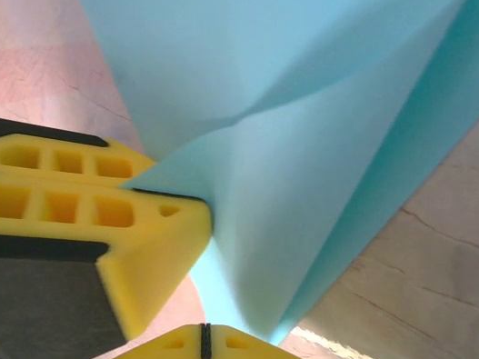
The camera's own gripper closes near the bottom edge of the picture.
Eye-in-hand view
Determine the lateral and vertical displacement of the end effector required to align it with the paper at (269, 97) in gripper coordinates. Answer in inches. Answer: right 0.5 and up 2.4
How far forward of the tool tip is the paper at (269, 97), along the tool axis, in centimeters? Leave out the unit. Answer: 1.3
